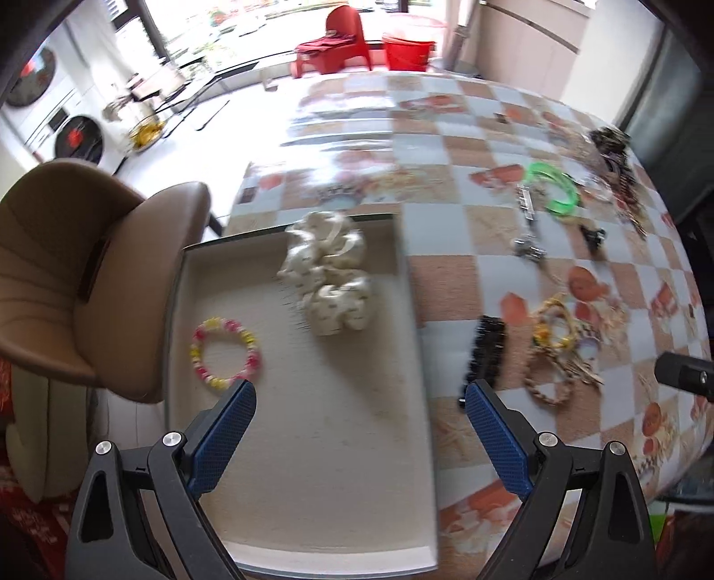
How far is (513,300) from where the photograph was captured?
0.229m

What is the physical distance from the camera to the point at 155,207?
48.0 centimetres

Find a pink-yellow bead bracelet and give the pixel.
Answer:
[224, 353]

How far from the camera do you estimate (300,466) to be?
18.9 centimetres

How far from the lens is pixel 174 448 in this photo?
6.2cm

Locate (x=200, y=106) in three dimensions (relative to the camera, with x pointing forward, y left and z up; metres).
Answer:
(1.447, 1.239, 1.536)

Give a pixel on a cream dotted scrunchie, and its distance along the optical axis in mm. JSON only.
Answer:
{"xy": [328, 271], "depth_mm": 207}

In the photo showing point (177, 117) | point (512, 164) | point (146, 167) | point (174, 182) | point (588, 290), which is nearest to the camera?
point (588, 290)

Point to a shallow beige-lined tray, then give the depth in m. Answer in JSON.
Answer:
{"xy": [322, 469], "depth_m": 0.188}

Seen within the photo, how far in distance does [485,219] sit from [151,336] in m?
0.527

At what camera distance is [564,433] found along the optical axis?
0.593 ft

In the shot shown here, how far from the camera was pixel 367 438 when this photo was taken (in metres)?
0.195

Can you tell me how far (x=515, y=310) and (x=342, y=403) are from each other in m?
0.173

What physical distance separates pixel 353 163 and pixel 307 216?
0.427ft

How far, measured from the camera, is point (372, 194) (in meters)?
0.279

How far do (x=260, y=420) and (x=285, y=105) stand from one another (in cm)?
45.6

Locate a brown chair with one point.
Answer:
(76, 277)

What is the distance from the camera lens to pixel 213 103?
1.423 metres

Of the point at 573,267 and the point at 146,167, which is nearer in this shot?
the point at 573,267

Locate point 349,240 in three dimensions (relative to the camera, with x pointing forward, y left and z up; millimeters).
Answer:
(215, 8, 51)

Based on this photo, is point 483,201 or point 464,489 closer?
point 464,489
